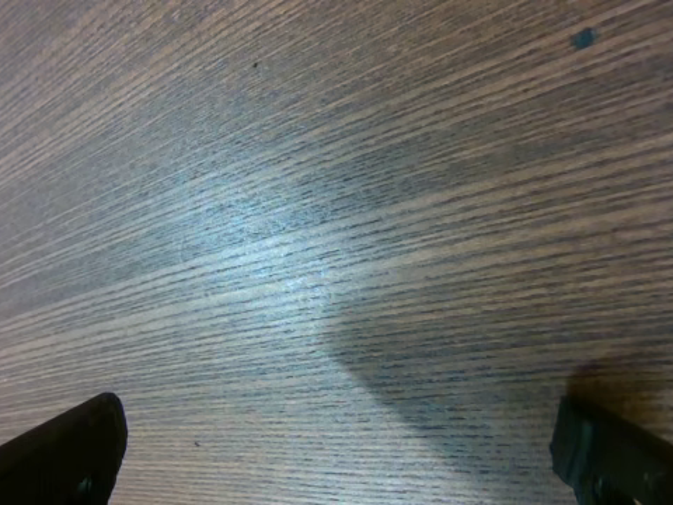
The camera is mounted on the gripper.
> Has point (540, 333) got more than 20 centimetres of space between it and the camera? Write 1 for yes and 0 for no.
0
